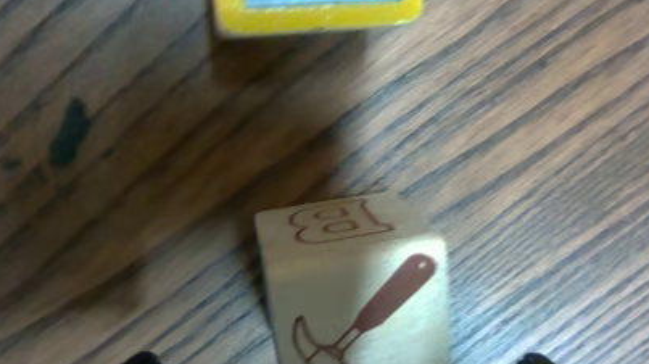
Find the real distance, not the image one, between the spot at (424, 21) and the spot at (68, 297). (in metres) 0.091
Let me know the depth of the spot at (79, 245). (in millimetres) 104
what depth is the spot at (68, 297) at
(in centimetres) 10.6
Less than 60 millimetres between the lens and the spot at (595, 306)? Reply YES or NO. NO
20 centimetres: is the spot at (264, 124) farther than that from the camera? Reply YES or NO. NO
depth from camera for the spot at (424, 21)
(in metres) 0.106
